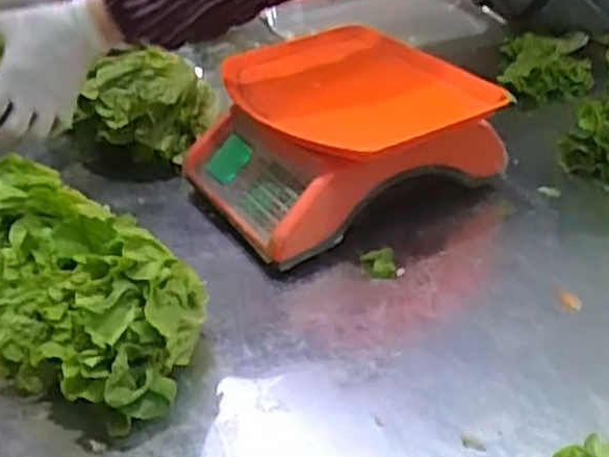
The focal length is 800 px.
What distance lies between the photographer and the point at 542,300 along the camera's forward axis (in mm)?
720

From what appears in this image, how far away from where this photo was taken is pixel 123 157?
39.34 inches

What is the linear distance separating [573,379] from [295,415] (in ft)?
0.737

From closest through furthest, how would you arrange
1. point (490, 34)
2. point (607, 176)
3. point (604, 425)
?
point (604, 425), point (607, 176), point (490, 34)

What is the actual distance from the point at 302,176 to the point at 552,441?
0.361 metres

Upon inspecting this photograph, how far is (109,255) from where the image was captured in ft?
2.115

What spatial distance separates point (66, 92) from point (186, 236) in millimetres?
196

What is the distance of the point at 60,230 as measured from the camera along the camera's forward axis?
0.719 meters

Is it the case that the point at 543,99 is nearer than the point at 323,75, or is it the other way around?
the point at 323,75

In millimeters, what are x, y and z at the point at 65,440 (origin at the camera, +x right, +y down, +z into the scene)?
(-190, 169, 643)

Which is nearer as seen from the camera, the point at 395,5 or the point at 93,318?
the point at 93,318

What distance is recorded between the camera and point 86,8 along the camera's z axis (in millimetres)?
781

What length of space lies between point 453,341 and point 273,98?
391 millimetres

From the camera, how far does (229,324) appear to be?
2.444 ft

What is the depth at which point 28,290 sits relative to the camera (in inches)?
27.13

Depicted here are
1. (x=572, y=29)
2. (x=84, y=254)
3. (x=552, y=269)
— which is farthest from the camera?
(x=572, y=29)

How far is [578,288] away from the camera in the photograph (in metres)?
0.740

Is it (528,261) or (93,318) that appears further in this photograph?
(528,261)

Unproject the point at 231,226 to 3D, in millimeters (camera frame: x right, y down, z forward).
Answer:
(-78, -2, 866)

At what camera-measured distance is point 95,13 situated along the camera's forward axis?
0.783m

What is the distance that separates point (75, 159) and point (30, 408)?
0.436 metres

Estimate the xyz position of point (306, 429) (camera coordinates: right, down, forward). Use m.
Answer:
(0.002, 0.158, 0.629)

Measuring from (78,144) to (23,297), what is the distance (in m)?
0.374
